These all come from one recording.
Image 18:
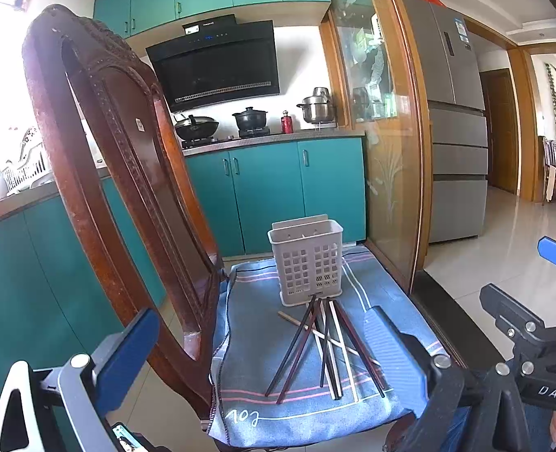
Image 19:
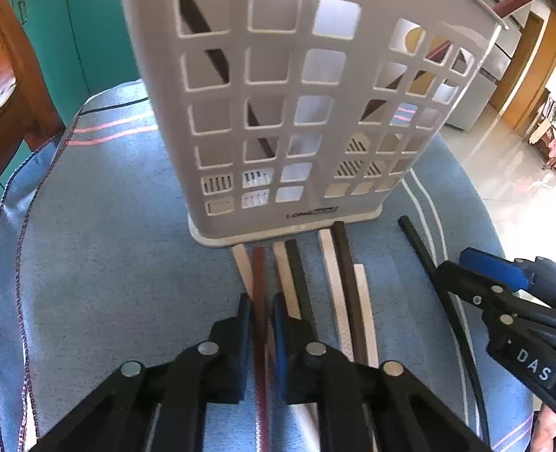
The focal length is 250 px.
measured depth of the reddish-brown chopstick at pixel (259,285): 0.129 meters
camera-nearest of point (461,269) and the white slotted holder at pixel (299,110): the white slotted holder at pixel (299,110)
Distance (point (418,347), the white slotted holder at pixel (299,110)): 0.143 meters
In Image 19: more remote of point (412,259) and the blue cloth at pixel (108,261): point (412,259)
